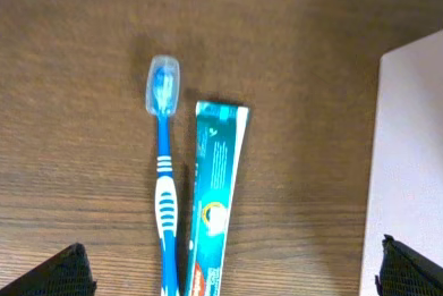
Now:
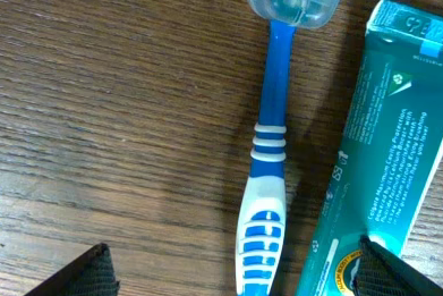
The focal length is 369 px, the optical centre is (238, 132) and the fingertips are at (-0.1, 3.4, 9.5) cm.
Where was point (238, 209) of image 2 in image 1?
[152, 193]
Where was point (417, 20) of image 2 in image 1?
[215, 107]
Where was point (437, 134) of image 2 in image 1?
[231, 151]
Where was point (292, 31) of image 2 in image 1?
[166, 118]
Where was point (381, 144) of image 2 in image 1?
[207, 156]
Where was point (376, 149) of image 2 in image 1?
[206, 158]
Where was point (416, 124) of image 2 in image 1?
[221, 147]
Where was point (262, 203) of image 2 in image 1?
[164, 188]
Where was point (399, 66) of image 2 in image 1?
[211, 126]
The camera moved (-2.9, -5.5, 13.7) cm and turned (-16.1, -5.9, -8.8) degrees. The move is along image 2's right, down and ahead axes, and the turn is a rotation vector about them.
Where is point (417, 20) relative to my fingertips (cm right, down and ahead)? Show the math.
Match in image 1: (215, 107)
Lens distortion: small
Without the rotation = (215, 107) rotated by (16.1, 5.9, 8.8) degrees = (266, -2)
Disparity in x = 266 - 417 = -151 px
Pixels from centre = 266 - 238 = 28 px
Depth = (focal length × move right - pixels from centre × move ahead) / disparity = (369 × (-2.9) - 28 × 13.7) / (-151) = (-1070.1 - 383.6) / (-151) = -1453.7 / (-151) = 9.6 cm
Right of the camera = (x - centre x) × depth / focal length = (417 - 238) × 9.6 / 369 = 4.7 cm
Down from the camera = (y - centre y) × depth / focal length = (20 - 132) × 9.6 / 369 = -2.9 cm
From the fingertips = (right, down, depth) - fingertips = (4.7, -2.9, 9.6) - (-0.1, 3.4, 9.5) = (4.8, -6.3, 0.1) cm
Between the fingers? no
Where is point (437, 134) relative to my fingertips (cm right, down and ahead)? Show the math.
Match in image 1: (231, 151)
Lens distortion: small
Without the rotation = (231, 151) rotated by (16.1, 5.9, 8.8) degrees = (275, 48)
Disparity in x = 275 - 437 = -162 px
Pixels from centre = 275 - 238 = 37 px
Depth = (focal length × move right - pixels from centre × move ahead) / disparity = (369 × (-2.9) - 37 × 13.7) / (-162) = (-1070.1 - 506.9) / (-162) = -1577 / (-162) = 9.7 cm
Right of the camera = (x - centre x) × depth / focal length = (437 - 238) × 9.7 / 369 = 5.2 cm
Down from the camera = (y - centre y) × depth / focal length = (134 - 132) × 9.7 / 369 = 0.1 cm
From the fingertips = (right, down, depth) - fingertips = (5.2, 0.1, 9.7) - (-0.1, 3.4, 9.5) = (5.3, -3.3, 0.2) cm
Between the fingers? no
